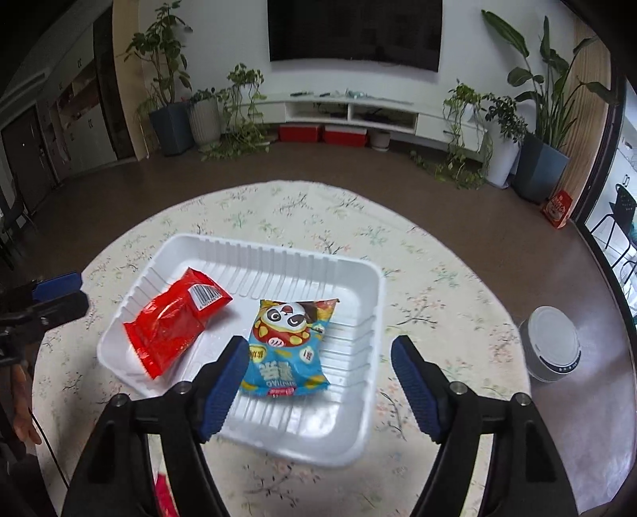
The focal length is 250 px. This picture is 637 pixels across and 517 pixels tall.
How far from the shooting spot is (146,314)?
178 mm

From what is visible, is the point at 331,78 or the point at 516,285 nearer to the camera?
the point at 516,285

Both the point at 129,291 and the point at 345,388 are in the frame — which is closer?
the point at 345,388

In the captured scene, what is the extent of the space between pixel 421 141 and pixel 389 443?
6.908 ft

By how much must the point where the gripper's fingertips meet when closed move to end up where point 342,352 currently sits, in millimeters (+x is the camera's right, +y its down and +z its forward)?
(20, 31, 78)

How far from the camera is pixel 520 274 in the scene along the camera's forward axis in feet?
2.943

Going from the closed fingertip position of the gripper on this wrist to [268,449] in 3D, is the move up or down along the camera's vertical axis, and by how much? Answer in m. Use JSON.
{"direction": "down", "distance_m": 0.080}

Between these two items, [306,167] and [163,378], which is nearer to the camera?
[163,378]

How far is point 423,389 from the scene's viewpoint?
72 millimetres

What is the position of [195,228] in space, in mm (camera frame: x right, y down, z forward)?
(-185, -71, 330)

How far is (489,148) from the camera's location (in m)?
1.319

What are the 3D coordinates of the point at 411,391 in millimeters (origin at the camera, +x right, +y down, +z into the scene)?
(35, 44, 81)

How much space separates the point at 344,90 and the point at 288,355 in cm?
207.0

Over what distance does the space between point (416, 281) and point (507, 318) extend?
0.125 m

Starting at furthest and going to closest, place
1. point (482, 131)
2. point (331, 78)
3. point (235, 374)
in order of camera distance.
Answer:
point (331, 78) → point (482, 131) → point (235, 374)

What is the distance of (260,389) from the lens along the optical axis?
16.4cm

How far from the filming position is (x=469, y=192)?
1354 millimetres

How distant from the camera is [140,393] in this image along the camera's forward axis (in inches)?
6.69

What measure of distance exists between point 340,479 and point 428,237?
302 mm

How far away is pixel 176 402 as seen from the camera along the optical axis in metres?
0.061

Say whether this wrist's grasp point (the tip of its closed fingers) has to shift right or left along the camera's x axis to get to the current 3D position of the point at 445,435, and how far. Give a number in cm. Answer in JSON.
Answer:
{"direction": "right", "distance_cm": 3.6}

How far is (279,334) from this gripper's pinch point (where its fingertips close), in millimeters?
54

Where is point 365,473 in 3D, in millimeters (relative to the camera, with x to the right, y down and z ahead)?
(36, 151, 139)

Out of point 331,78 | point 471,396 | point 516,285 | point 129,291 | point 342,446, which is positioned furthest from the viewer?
point 331,78

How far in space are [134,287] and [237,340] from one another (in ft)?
0.721

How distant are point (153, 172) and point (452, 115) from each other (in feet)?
8.018

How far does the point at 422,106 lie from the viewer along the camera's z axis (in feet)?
4.666
